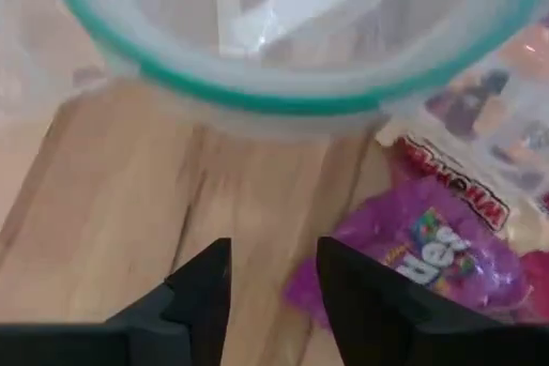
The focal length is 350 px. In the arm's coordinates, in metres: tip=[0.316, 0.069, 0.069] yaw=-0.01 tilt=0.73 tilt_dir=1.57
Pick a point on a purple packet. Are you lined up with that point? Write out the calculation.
Purple packet: pixel (413, 228)
Going straight down, the gripper lands at: (269, 282)
Gap right in the image ≈ 0.066 m
Gap up in the image ≈ 0.021 m
Image right, in the arm's axes = (cos(yaw), sin(yaw)) = (cos(-0.01), sin(-0.01)) = (1.000, -0.010)
Image up, in the arm's axes = (-sin(yaw), cos(yaw)) = (0.010, 1.000)
Move = gap right × image right + gap up × image up = 0.066 × (1.000, -0.010) + 0.021 × (0.010, 1.000) = (0.066, 0.020) m
New position = tip + move = (0.316, 0.069) + (0.066, 0.020) = (0.382, 0.089) m
Length of the move = √(0.066² + 0.020²) = 0.069 m
Lined up (within 0.02 m)? 0.069 ≥ 0.02, so no
